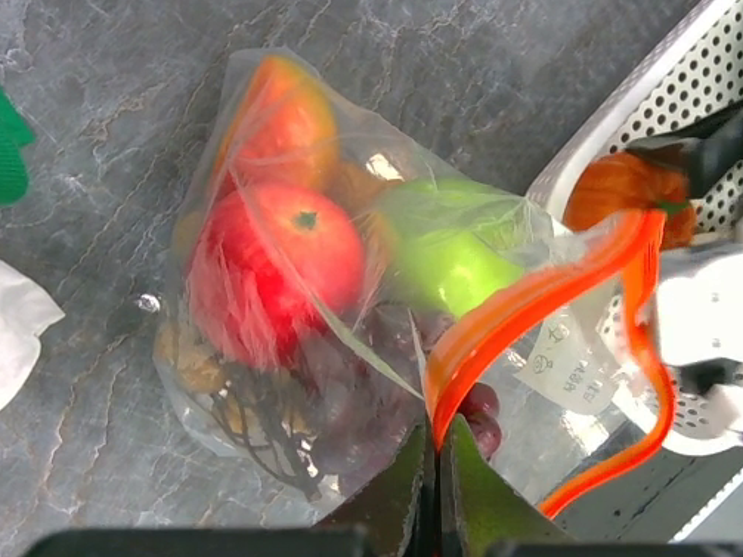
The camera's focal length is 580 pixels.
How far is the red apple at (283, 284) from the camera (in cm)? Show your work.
Real span: about 7.1 cm
Edges: (213, 207), (324, 328)
Apparent span = sqrt((324 - 213)^2 + (328 - 207)^2) = 164 px
Depth = focal length * real span / apparent span = 580 * 7.1 / 164 = 25.1 cm
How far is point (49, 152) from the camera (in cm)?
29.2
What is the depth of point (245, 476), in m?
0.37
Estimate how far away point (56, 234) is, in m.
0.30
